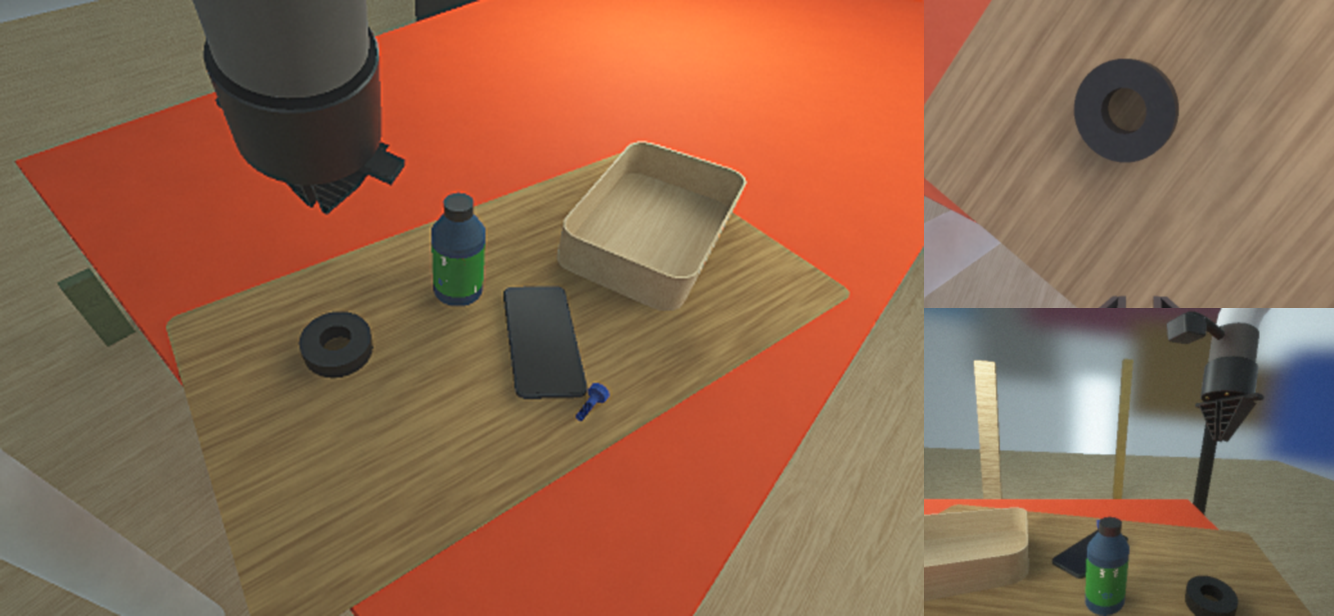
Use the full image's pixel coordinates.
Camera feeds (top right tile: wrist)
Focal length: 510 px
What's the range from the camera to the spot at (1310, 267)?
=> ~356 millimeters
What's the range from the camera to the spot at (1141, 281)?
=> ~386 millimeters
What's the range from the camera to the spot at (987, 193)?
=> ~404 millimeters
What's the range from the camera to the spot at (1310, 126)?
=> ~340 millimeters
